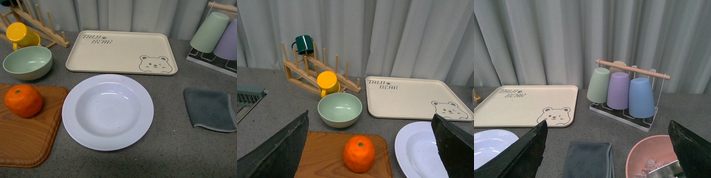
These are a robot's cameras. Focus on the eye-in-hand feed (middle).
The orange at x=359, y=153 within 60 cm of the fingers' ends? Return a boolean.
True
